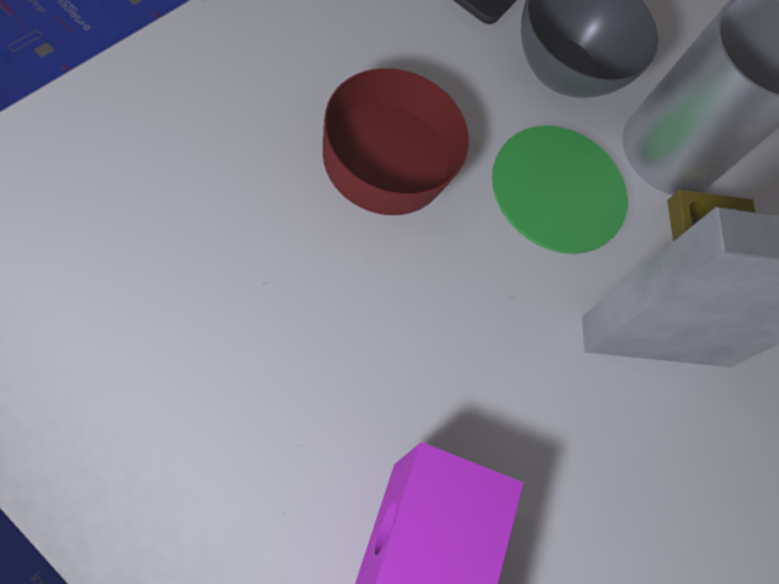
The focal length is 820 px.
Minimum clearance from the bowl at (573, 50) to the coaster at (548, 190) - 23 mm
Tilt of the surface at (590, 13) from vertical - 30°
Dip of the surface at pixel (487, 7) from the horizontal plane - 1°
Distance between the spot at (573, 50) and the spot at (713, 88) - 146 mm
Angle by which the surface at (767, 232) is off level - 0°
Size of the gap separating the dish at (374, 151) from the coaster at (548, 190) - 33 mm
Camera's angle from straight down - 26°
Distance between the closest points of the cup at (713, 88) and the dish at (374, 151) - 140 mm
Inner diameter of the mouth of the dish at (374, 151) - 96 mm
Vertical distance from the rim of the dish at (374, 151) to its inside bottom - 34 mm
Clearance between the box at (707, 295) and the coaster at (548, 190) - 47 mm
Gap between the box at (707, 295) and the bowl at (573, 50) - 155 mm
